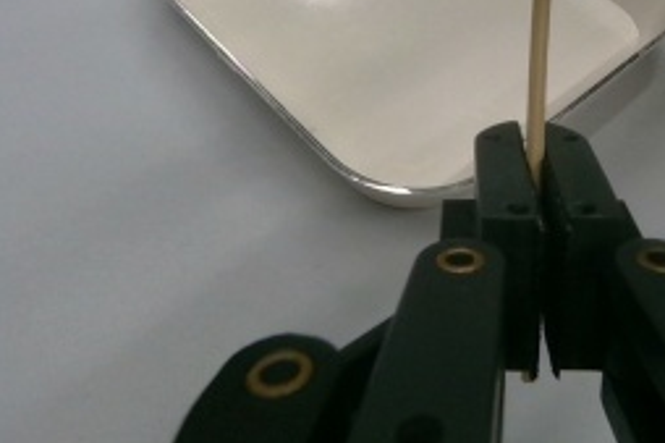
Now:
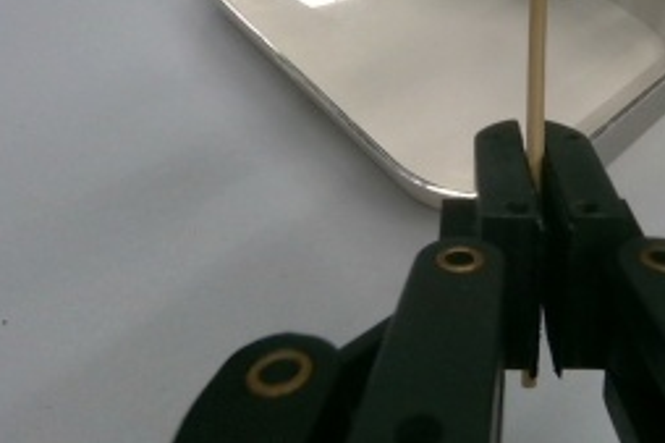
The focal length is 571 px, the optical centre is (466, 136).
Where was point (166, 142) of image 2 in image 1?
[110, 145]
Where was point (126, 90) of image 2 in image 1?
[72, 92]
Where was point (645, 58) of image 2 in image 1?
[613, 42]
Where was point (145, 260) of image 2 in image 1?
[83, 268]
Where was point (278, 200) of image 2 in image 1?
[224, 202]
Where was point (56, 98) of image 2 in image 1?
out of view
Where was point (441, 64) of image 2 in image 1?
[399, 54]
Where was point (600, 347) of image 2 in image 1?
on the gripper
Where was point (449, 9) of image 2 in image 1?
out of view
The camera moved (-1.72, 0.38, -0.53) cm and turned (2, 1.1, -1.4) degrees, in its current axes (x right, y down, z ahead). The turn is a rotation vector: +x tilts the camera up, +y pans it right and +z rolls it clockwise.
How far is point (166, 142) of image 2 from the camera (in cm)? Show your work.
In image 1: (110, 145)
Lens distortion: small
Without the rotation = (110, 145) rotated by (-2, -1.1, 1.4) degrees = (94, 156)
Disparity in x = 94 - 166 = -72 px
Pixels from centre = 94 - 466 = -372 px
Depth = (focal length * move right - pixels from centre * move ahead) / disparity = (571 * (-1.72) - (-372) * (-0.53)) / (-72) = (-982.12 - 197.16) / (-72) = -1179.28 / (-72) = 16.4 cm
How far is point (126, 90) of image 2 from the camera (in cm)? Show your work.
In image 1: (72, 92)
Lens distortion: small
Without the rotation = (72, 92) rotated by (-2, -1.1, 1.4) degrees = (58, 102)
Disparity in x = 58 - 126 = -68 px
Pixels from centre = 58 - 466 = -408 px
Depth = (focal length * move right - pixels from centre * move ahead) / disparity = (571 * (-1.72) - (-408) * (-0.53)) / (-68) = (-982.12 - 216.24) / (-68) = -1198.36 / (-68) = 17.6 cm
